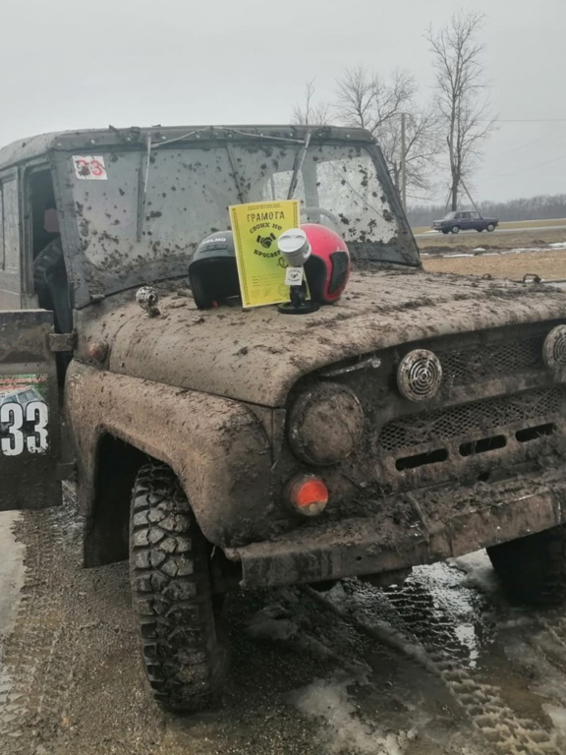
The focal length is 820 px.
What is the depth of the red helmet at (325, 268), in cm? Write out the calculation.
Opposite edges: (323, 225), (329, 304)
Real size ≈ 29.8 cm
Apparent size = √((329 − 323)² + (304 − 225)²) = 79 px
Distance = focal length × real size / apparent size = 820 × 29.8 / 79 = 309.3 cm
